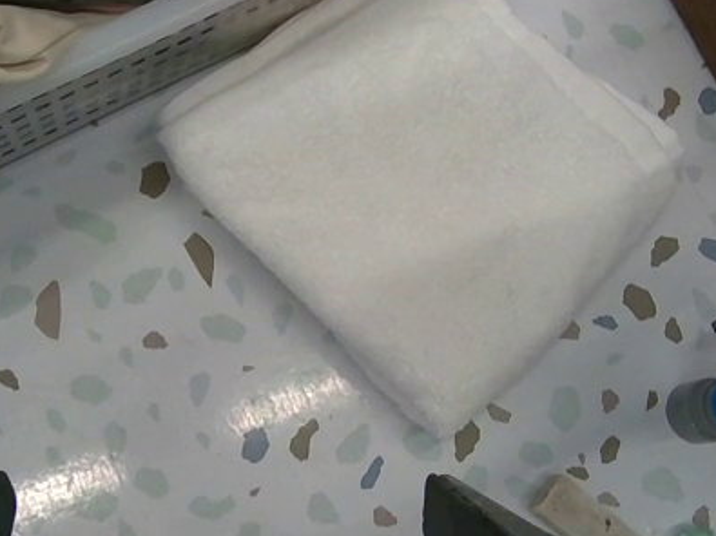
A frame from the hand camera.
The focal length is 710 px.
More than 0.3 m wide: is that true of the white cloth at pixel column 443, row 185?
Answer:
no
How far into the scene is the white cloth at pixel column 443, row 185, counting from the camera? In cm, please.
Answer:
31.1 cm
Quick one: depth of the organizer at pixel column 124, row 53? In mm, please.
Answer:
236 mm
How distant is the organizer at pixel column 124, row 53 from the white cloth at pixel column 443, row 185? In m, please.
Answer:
0.149 m
